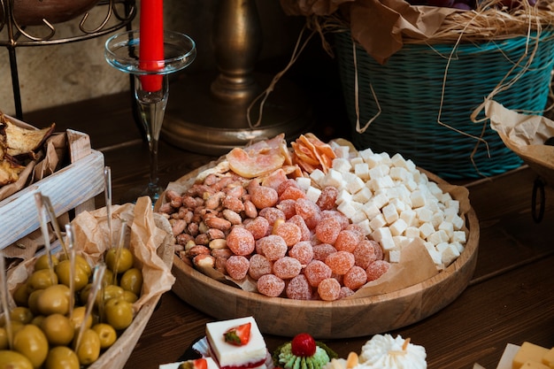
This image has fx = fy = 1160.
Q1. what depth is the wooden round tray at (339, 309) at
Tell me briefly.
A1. Along the camera's viewing axis, the wooden round tray at (339, 309) is 129.7 centimetres out.

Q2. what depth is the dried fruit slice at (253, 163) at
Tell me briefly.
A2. Along the camera's viewing axis, the dried fruit slice at (253, 163) is 151.0 centimetres out.

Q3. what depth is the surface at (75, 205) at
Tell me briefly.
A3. Along the camera's viewing axis, the surface at (75, 205) is 134.2 centimetres out.

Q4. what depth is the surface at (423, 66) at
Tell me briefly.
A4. Along the camera's viewing axis, the surface at (423, 66) is 155.4 centimetres out.

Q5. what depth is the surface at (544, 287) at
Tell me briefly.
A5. Along the camera's viewing axis, the surface at (544, 287) is 144.9 centimetres out.

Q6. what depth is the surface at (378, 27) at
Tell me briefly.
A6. Along the camera's viewing axis, the surface at (378, 27) is 151.9 centimetres out.

